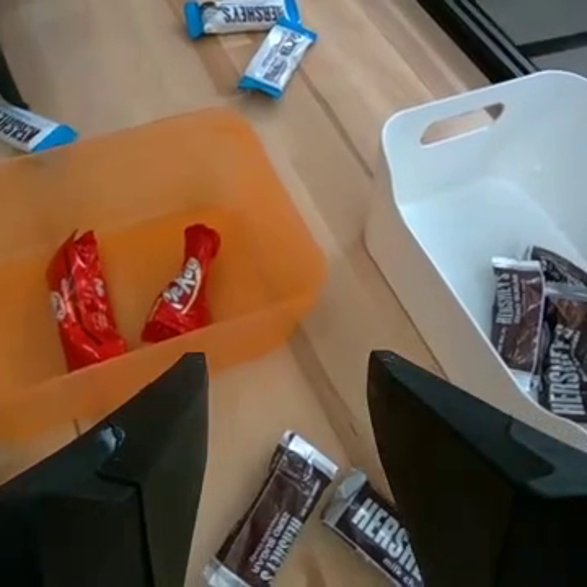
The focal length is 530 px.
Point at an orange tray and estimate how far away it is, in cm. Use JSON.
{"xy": [162, 176], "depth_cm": 30.8}
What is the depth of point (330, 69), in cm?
41.1
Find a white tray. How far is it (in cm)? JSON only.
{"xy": [560, 180], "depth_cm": 32.6}
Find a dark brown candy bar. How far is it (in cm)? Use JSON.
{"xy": [245, 564], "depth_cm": 22.6}
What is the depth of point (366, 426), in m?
0.271
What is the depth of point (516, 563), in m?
0.061
